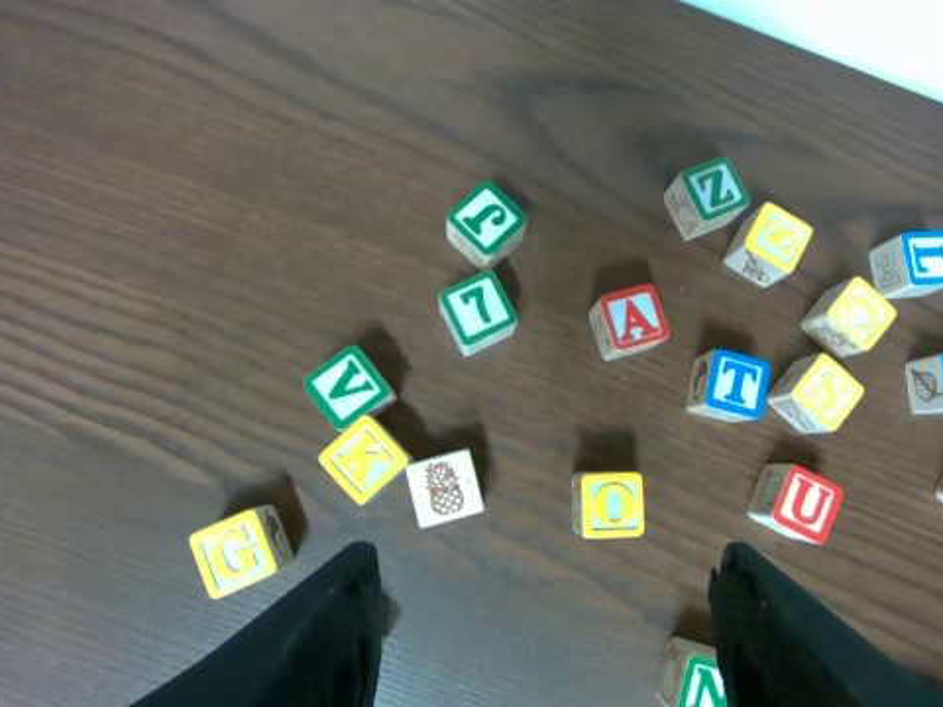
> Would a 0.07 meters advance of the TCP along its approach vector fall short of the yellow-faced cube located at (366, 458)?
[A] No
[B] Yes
B
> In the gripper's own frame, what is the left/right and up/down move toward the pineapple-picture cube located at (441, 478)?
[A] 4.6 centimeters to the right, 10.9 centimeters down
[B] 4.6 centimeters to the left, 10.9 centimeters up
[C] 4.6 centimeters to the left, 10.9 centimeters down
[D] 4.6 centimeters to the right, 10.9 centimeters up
C
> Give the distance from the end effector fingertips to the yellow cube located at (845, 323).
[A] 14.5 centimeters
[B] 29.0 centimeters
B
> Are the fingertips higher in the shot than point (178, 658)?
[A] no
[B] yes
B
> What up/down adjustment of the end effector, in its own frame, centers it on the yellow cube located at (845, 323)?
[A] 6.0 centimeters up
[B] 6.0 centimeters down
B
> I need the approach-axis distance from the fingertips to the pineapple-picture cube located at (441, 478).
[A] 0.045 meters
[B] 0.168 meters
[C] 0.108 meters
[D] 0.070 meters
B
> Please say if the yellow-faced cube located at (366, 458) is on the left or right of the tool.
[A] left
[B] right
A
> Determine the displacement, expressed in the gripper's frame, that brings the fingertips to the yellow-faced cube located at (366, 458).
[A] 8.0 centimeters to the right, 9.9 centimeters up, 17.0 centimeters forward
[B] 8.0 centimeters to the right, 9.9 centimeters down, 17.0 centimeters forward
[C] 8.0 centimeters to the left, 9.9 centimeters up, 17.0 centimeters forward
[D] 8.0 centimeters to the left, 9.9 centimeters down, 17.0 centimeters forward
D
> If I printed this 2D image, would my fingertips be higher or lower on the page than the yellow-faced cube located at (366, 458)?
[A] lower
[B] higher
A
